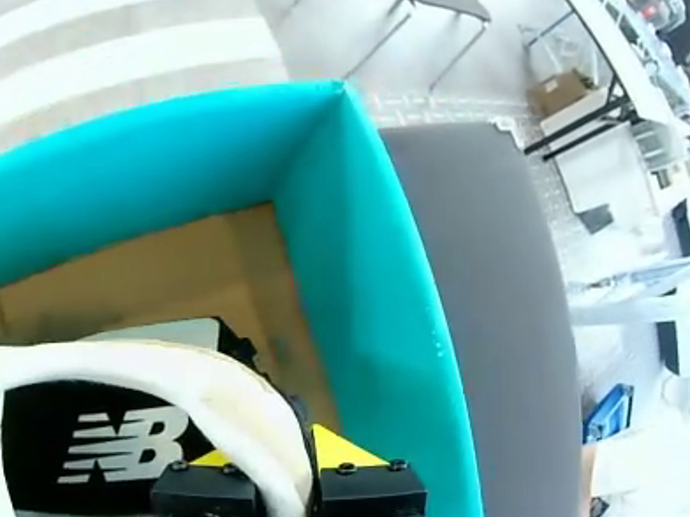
The distance between the lens and the spot at x=440, y=414 is 14 centimetres.
The distance from the camera to the spot at x=303, y=23 is 128 centimetres.
The z-distance from the camera to the spot at x=576, y=211 is 175 centimetres.
Compared with the box located at x=388, y=301, the spot at x=85, y=97 is farther from the lens by 73 centimetres.
Of the spot at x=293, y=32 and the spot at x=243, y=97, the one in front from the camera's view is the spot at x=243, y=97.
The photo places the spot at x=286, y=123 at a depth of 15 centimetres.
